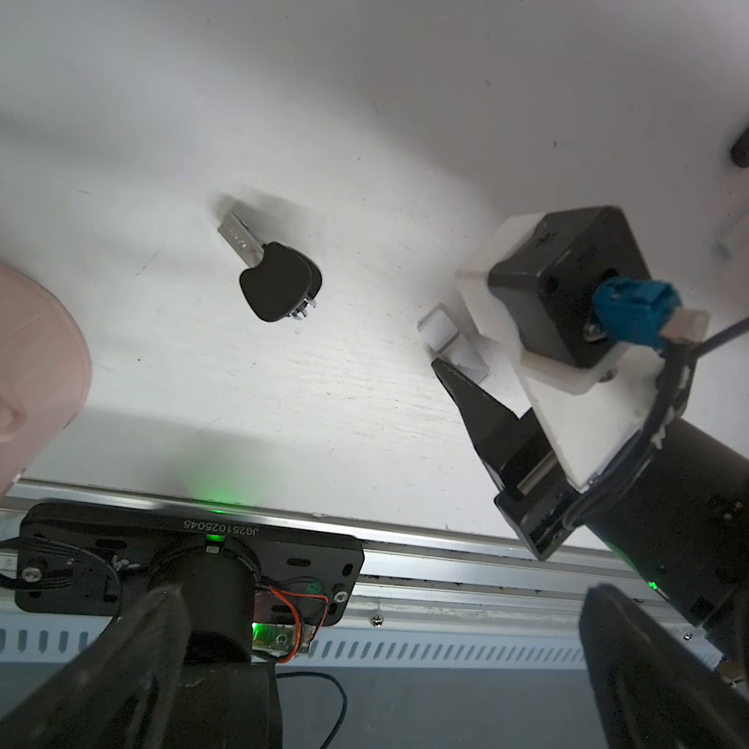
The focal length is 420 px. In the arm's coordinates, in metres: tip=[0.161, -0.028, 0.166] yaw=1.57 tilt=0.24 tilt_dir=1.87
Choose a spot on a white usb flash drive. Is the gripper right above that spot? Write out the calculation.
White usb flash drive: pixel (449, 337)
Spot straight below the gripper: (324, 353)
Gap right in the image: about 0.074 m
Gap up in the image: about 0.003 m
Image right, in the arm's axes = (cos(yaw), sin(yaw)) = (cos(1.57), sin(1.57)) = (0.001, 1.000)
Image up, in the arm's axes = (-sin(yaw), cos(yaw)) = (-1.000, 0.001)
Move = gap right * image right + gap up * image up = 0.074 * (0.001, 1.000) + 0.003 * (-1.000, 0.001) = (-0.003, 0.074) m
New position = tip + move = (0.161, -0.028) + (-0.003, 0.074) = (0.158, 0.046) m
Length of the move = sqrt((-0.003)^2 + 0.074^2) = 0.074 m
Lined up (within 0.02 m)? 0.074 >= 0.02, so no
